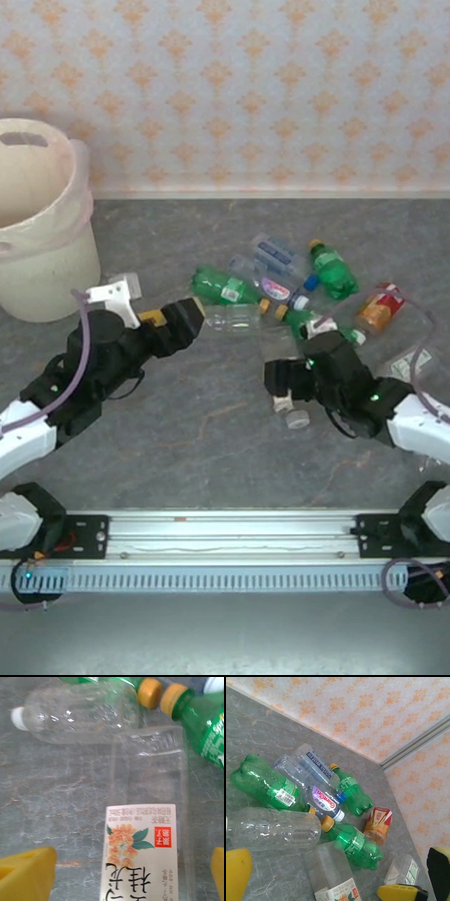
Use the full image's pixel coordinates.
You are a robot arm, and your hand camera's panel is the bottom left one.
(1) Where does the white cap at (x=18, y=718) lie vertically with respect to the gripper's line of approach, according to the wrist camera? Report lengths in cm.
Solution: up: 5.1 centimeters
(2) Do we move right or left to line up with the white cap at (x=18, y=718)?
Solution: left
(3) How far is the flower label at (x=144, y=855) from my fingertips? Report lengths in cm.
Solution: around 3.4 centimeters
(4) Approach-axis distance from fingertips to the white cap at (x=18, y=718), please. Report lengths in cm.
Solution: around 17.4 centimeters
